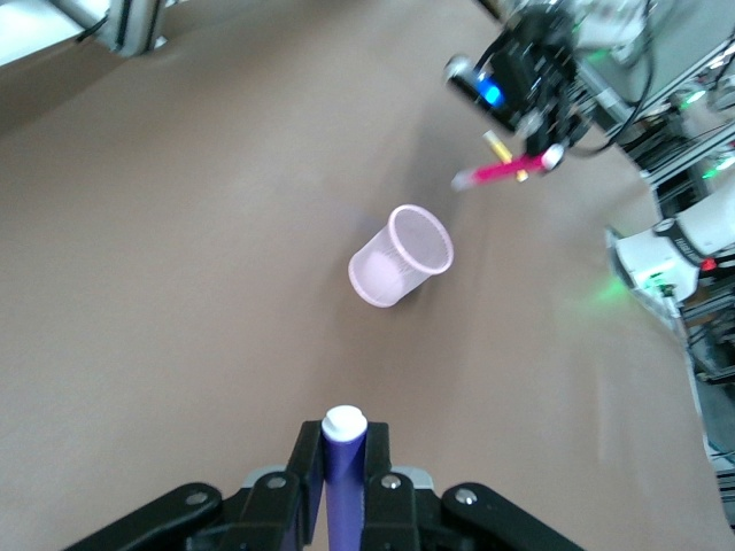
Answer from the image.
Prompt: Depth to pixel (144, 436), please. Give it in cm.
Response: 35.0 cm

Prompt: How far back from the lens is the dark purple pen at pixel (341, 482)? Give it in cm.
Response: 14.9 cm

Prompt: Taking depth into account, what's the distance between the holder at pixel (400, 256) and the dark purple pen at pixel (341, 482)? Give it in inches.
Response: 14.1 in

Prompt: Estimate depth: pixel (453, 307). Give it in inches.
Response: 25.1 in

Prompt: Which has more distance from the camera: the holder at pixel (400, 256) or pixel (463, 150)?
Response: pixel (463, 150)

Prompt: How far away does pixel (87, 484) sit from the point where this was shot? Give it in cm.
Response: 31.7 cm

